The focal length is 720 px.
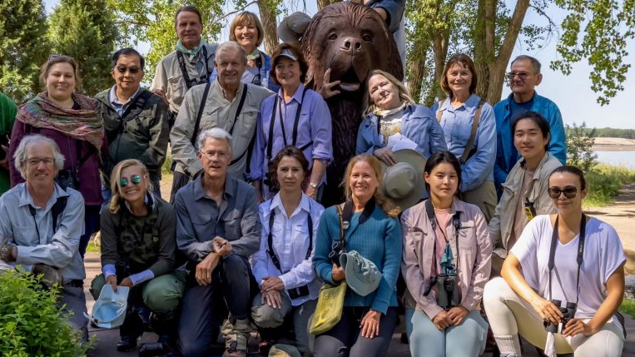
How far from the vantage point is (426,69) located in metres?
20.7

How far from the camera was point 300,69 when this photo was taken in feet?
17.5

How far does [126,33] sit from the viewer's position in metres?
20.6

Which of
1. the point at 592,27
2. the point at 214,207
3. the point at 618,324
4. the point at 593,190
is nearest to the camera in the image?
the point at 618,324

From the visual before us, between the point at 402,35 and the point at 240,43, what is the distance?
1.39m

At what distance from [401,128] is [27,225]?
2657 mm

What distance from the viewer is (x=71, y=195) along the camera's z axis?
4726mm

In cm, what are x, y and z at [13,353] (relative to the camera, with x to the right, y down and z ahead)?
(-117, 67, 271)

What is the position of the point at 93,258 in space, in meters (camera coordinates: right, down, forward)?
(-2.93, 1.04, 9.27)

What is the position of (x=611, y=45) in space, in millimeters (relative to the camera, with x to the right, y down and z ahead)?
(5873, -2664, 14479)

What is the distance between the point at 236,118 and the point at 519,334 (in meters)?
2.48

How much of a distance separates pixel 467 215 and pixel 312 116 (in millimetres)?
1338

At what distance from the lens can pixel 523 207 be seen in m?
4.93

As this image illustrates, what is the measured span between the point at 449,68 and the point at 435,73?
14329 millimetres

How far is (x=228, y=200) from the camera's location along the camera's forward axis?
4.85 meters

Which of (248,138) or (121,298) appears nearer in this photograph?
(121,298)

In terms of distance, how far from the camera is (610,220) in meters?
17.3

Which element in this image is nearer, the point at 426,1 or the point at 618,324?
the point at 618,324

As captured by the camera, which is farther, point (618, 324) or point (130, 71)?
point (130, 71)

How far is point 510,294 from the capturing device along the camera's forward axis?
13.8 feet

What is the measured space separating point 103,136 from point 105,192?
1.78 feet

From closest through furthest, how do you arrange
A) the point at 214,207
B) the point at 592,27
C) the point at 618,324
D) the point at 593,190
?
the point at 618,324 < the point at 214,207 < the point at 592,27 < the point at 593,190

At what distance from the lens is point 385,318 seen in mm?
4589
